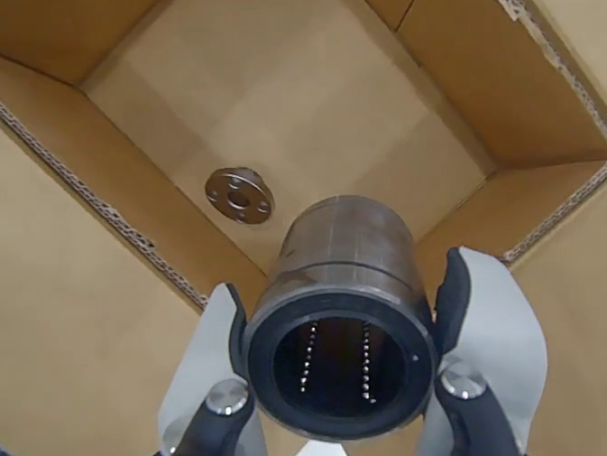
Going straight from the smooth metal linear bearing at (339, 247) to the flat round flange at (238, 193) covers 25.2cm.
The flat round flange is roughly 5.4cm across.
